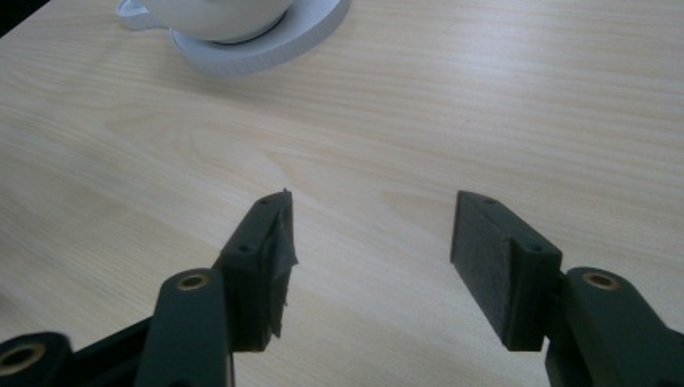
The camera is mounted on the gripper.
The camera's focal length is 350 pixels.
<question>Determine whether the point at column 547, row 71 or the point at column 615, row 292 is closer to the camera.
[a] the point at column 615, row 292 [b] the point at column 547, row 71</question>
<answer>[a] the point at column 615, row 292</answer>
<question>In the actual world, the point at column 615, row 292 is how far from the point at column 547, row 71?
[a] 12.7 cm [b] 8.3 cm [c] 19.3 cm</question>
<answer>[c] 19.3 cm</answer>
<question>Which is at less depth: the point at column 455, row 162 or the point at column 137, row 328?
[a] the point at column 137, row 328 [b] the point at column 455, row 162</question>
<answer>[a] the point at column 137, row 328</answer>
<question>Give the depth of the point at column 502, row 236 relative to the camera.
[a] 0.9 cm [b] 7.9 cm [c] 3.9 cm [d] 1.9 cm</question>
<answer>[b] 7.9 cm</answer>
